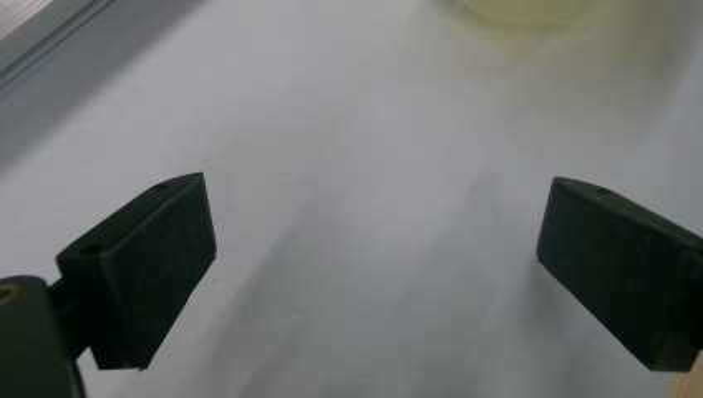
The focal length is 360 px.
spatial distance the surface at 146,98 to the surface at 534,166 - 15.8 centimeters
the surface at 534,166 camera range - 12.7 centimeters
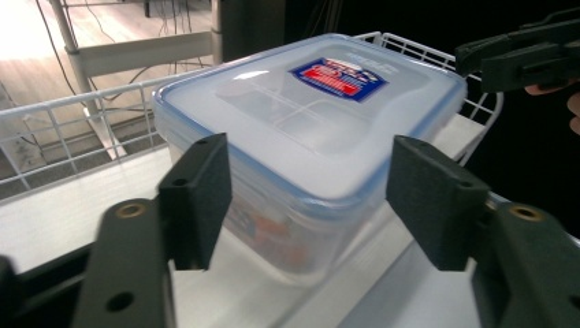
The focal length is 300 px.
spatial distance the surface at 508,245 to the surface at 453,242 - 1.9 centimeters
the surface at 33,78 camera range - 179.5 centimeters
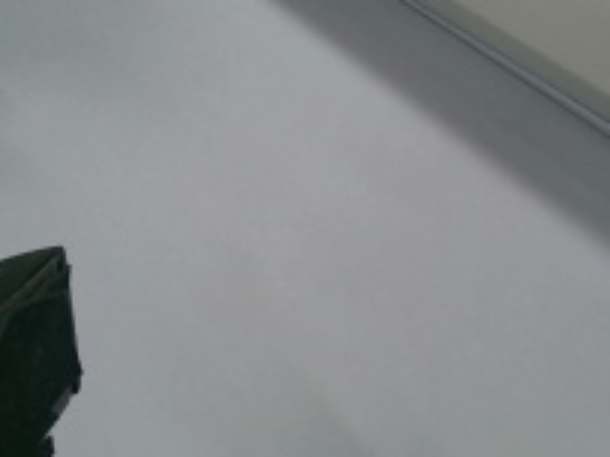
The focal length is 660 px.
spatial distance the surface at 551,392 to the surface at 109,287 - 13.2 centimeters
the surface at 109,67 camera range - 26.0 centimeters
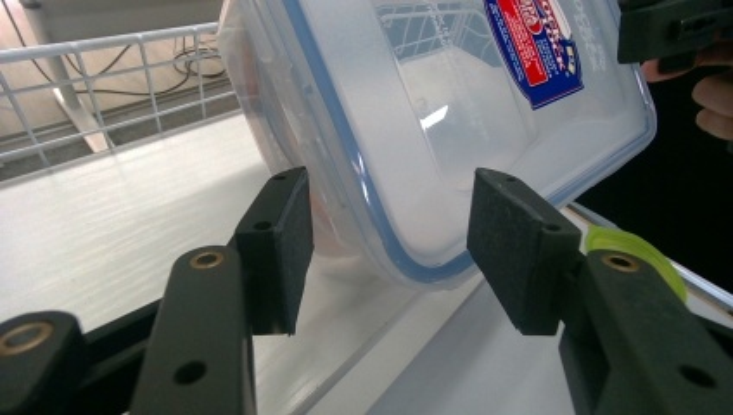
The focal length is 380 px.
spatial distance the surface at 239,301 to the surface at 102,18 - 168.2 centimeters
the surface at 206,303 camera range - 6.3 centimeters
